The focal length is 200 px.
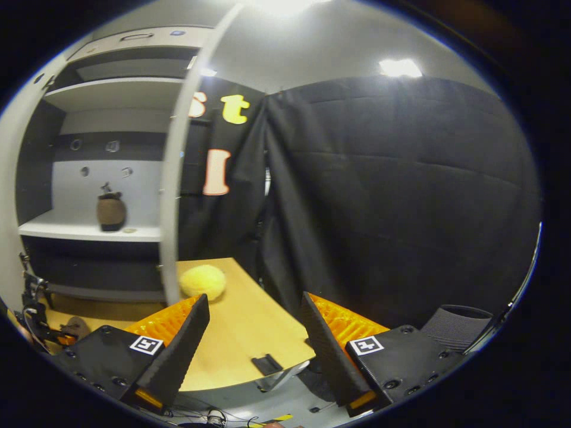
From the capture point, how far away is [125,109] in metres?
0.40

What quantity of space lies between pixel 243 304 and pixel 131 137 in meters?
0.82

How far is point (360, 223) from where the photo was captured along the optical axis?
31.05 inches

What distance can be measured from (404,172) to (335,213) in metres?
0.39

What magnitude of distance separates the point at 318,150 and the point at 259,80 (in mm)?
931

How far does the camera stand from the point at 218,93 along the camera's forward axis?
3.093ft

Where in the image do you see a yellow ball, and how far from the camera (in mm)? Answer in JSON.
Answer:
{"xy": [201, 281], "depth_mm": 577}

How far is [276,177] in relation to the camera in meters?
1.11

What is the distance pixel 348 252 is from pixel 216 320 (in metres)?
0.63

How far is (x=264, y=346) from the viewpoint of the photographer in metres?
0.42

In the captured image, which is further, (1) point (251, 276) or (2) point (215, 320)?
(1) point (251, 276)

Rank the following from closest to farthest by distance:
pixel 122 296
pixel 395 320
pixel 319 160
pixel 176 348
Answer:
pixel 176 348 < pixel 122 296 < pixel 395 320 < pixel 319 160

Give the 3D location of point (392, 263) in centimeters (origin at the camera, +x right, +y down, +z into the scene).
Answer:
(45.6, 22.3, 67.8)

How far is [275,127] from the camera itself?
1154 millimetres

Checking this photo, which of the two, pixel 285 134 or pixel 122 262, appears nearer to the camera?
pixel 122 262

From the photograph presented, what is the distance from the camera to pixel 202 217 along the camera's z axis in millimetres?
1026

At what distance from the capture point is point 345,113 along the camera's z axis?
821 millimetres

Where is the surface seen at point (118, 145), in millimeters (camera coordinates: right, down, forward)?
(-568, -285, 428)

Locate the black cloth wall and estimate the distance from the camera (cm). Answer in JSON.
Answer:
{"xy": [398, 196], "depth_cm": 68.0}
